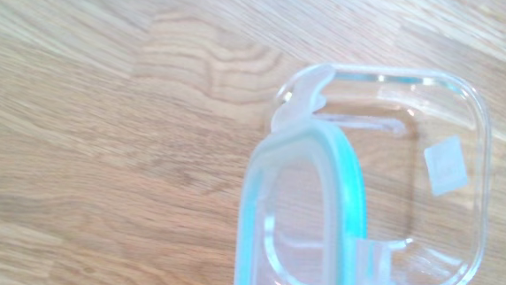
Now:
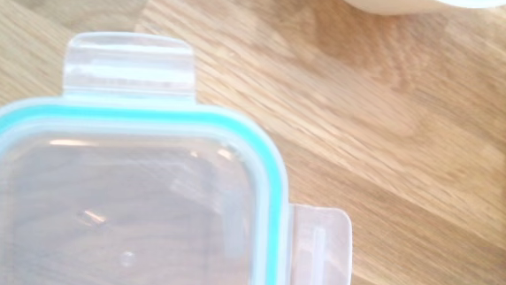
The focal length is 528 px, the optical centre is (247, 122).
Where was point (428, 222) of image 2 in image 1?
out of view
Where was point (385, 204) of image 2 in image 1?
out of view
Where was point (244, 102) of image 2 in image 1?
[428, 17]
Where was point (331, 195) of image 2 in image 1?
[501, 86]
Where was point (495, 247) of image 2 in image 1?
out of view
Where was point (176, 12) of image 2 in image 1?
out of view
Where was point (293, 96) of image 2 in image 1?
[464, 9]
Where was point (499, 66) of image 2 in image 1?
out of view
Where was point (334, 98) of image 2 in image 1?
[495, 8]
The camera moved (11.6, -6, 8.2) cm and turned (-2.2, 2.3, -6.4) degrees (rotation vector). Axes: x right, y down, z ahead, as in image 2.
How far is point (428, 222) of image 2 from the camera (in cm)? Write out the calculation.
Match in image 1: out of view, so can't triangulate
Depth by eye ~ 30.7 cm
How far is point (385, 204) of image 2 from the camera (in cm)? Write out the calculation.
Match in image 1: out of view, so can't triangulate
Depth by eye ~ 30.0 cm
